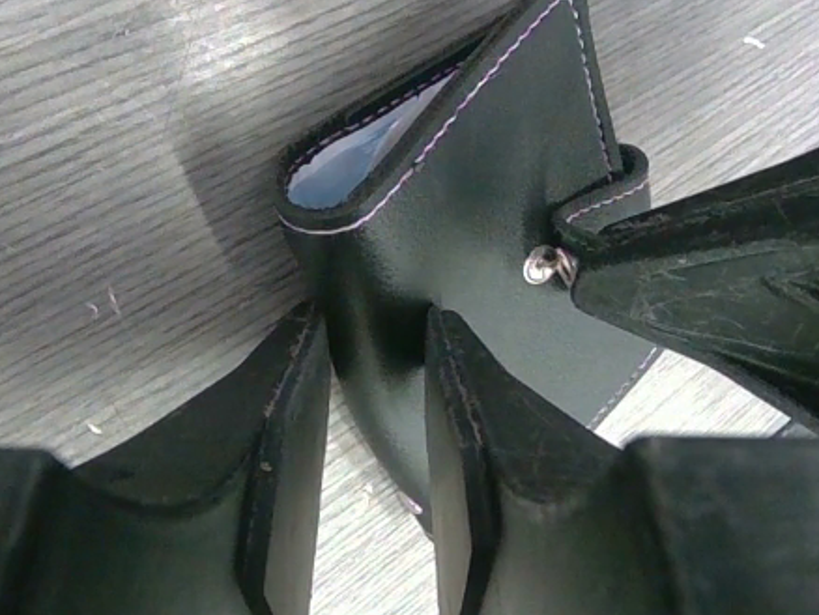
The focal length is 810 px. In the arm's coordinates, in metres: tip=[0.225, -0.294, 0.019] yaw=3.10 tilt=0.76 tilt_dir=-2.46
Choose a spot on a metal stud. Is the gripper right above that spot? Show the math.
Metal stud: at (548, 266)
Going straight down, the gripper lands at: (367, 322)
Gap right in the picture ≈ 0.035 m
Gap up in the picture ≈ 0.006 m
Picture right, in the arm's axes = (cos(yaw), sin(yaw)) = (cos(3.10), sin(3.10)) = (-0.999, 0.042)
Picture up, in the arm's axes = (-sin(yaw), cos(yaw)) = (-0.042, -0.999)
Move = gap right × picture right + gap up × picture up = 0.035 × (-0.999, 0.042) + 0.006 × (-0.042, -0.999) = (-0.035, -0.005) m
Goal = tip + move = (0.225, -0.294) + (-0.035, -0.005) = (0.190, -0.299) m
Length of the move = √((-0.035)² + (-0.005)²) = 0.035 m
Lined up (within 0.02 m)? 0.035 ≥ 0.02, so no
